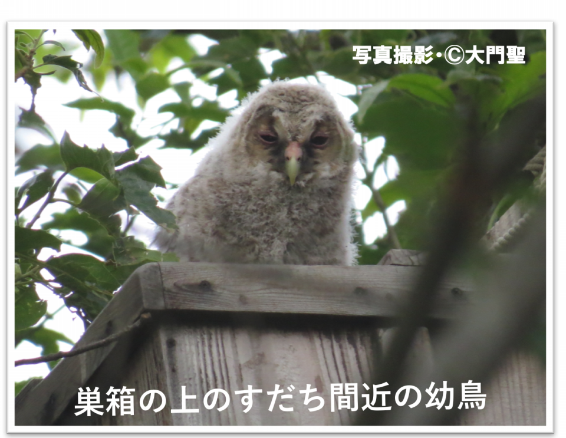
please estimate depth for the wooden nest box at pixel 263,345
About 1338 mm
